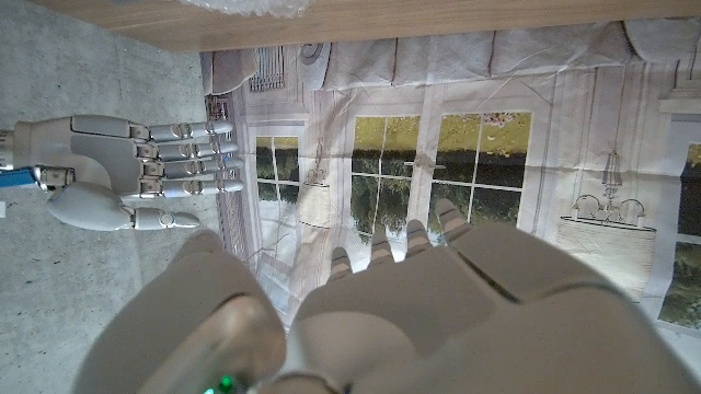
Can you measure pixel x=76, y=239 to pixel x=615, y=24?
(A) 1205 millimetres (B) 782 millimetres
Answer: A
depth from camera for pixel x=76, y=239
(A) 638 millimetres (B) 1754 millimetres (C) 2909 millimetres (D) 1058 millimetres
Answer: A
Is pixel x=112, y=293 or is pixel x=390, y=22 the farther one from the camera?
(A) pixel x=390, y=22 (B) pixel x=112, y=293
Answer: B
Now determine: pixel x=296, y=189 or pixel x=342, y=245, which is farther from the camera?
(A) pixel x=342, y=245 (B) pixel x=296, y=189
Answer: B
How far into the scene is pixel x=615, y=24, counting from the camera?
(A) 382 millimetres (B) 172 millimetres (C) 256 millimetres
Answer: A
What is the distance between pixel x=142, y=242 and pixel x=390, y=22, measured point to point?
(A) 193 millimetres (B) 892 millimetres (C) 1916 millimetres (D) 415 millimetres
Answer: B
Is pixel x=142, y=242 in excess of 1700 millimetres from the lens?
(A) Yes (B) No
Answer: B
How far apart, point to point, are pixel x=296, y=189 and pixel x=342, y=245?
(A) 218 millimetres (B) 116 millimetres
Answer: A
